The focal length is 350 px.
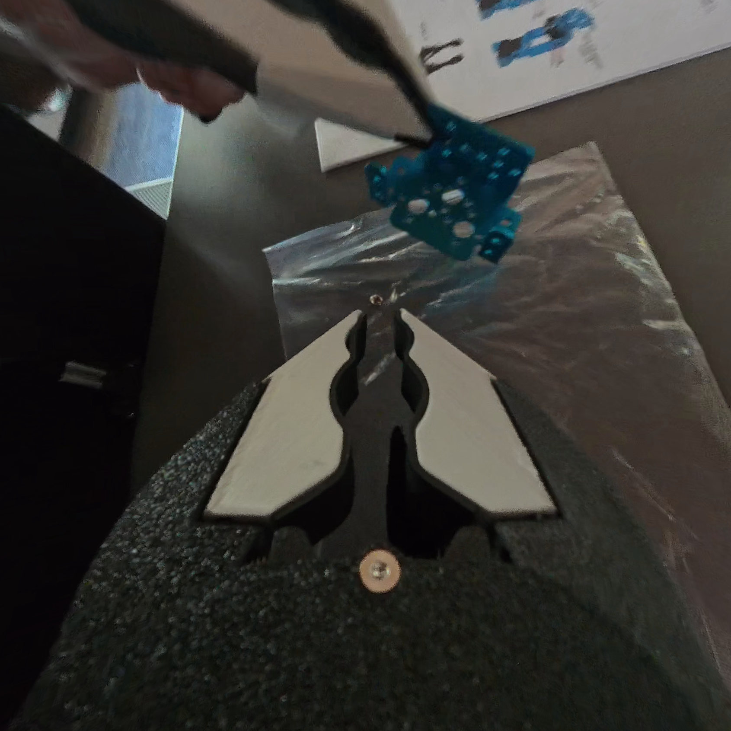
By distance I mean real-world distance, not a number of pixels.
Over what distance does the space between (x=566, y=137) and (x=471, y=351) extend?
0.12 metres

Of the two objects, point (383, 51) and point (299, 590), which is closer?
point (299, 590)

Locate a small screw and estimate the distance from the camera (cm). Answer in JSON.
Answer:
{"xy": [376, 299], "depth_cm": 17.5}

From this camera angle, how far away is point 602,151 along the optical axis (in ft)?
0.53

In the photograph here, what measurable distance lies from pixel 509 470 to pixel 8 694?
20.7cm

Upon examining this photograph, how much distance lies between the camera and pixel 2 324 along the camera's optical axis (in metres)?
0.14

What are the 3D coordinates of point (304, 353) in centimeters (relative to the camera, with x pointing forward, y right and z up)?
(10.7, -1.8, 0.4)

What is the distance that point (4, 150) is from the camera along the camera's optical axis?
0.15 meters

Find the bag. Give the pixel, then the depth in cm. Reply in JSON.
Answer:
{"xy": [553, 337], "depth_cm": 15.0}

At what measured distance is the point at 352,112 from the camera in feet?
0.39

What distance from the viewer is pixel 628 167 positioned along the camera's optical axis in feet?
0.51

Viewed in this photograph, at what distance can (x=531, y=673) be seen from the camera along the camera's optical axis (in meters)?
0.04

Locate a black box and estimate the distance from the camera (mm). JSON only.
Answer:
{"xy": [59, 292], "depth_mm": 166}

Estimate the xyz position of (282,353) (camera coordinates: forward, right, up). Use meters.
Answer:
(0.182, -0.042, 0.007)

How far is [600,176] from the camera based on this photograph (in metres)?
0.16

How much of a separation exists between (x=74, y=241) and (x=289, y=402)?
0.536 ft

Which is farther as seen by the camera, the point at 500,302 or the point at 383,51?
the point at 500,302

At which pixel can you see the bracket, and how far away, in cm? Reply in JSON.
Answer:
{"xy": [454, 194], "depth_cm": 13.4}

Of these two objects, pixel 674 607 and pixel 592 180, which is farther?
pixel 592 180

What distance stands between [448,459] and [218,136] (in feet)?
0.83

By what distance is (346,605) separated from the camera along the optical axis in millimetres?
50
